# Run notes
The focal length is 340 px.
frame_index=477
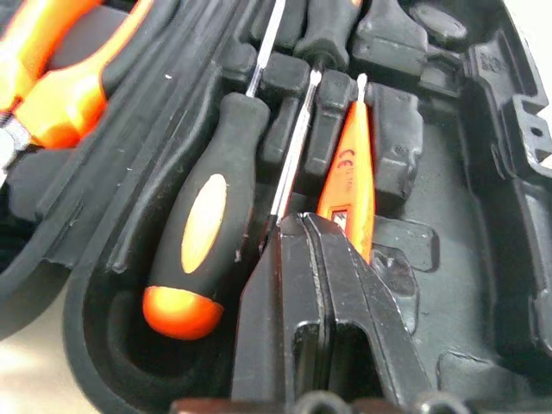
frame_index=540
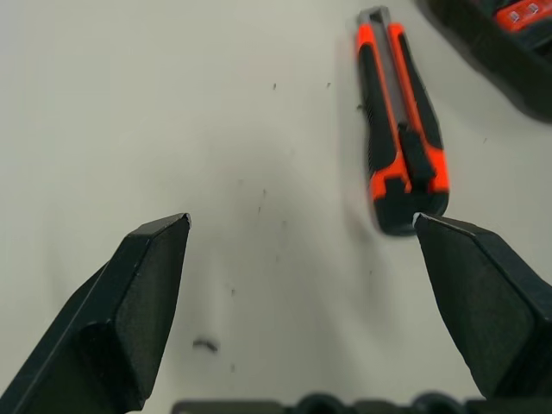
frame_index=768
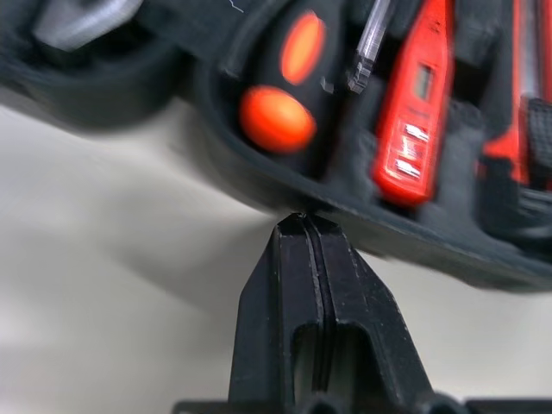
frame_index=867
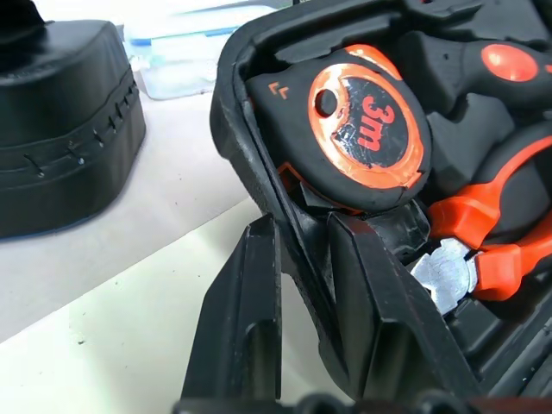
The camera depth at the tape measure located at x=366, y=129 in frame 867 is 10.6 cm.
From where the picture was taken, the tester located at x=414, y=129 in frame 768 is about 10.3 cm away.
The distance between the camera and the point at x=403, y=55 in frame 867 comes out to 13.6 cm.
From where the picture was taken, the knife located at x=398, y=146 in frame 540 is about 16.9 cm away.
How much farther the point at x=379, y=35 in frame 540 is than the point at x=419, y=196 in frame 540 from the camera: 4.3 cm.
